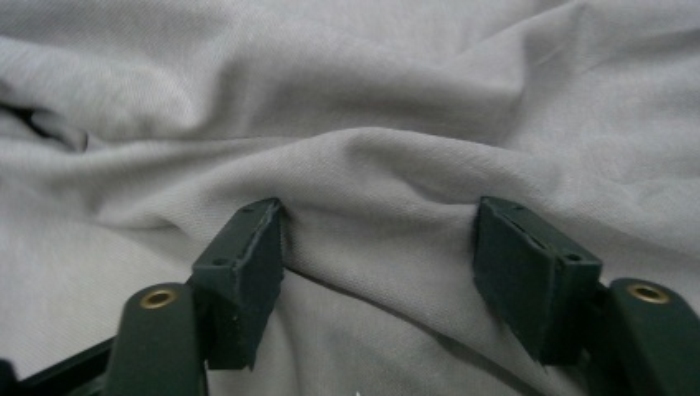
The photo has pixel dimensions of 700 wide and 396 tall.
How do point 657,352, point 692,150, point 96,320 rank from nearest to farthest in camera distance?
1. point 657,352
2. point 96,320
3. point 692,150

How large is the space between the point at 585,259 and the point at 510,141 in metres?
0.08

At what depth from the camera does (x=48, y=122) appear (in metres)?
0.12

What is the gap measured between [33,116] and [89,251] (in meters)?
0.06

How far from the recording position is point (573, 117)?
14.0cm

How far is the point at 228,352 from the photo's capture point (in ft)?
0.23

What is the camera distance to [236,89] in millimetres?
119

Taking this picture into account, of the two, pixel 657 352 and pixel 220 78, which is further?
pixel 220 78

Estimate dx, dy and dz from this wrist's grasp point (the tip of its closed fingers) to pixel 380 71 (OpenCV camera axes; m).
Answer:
(0.001, -0.047, 0.003)

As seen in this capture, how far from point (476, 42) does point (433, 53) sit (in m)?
0.02

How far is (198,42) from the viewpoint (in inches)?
5.00

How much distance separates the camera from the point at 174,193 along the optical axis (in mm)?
109

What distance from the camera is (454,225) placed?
10.6 cm

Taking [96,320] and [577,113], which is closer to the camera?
[96,320]

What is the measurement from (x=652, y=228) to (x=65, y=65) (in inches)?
7.75

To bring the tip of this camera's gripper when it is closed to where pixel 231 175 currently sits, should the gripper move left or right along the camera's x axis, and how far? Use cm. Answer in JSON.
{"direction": "left", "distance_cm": 4.4}

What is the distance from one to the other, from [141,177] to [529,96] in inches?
5.70

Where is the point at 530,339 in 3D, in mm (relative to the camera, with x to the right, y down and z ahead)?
(38, 30, 75)

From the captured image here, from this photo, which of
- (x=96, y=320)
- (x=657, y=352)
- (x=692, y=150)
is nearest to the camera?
(x=657, y=352)

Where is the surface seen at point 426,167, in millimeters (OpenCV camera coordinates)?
(23, -9, 107)

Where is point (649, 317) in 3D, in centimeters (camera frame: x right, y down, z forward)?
(4.9, 2.0, 5.8)

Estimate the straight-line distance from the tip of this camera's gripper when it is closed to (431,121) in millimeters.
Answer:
46

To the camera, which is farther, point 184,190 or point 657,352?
point 184,190

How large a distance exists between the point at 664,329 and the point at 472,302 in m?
0.04

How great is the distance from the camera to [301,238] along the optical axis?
0.11 m

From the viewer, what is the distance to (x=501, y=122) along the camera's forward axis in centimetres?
13.2

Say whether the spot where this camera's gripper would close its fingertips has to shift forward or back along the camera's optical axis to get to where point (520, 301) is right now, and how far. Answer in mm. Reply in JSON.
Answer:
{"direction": "back", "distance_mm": 34}
